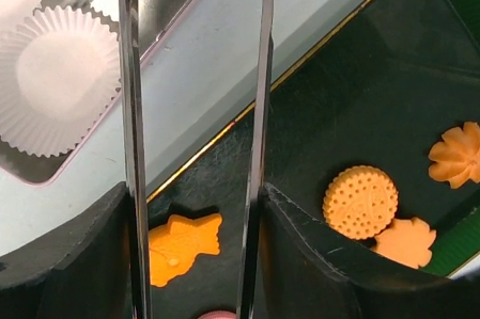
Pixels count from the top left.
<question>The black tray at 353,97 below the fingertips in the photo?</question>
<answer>no</answer>
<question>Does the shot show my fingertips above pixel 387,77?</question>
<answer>no</answer>
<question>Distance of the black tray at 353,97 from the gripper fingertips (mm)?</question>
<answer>146 mm</answer>
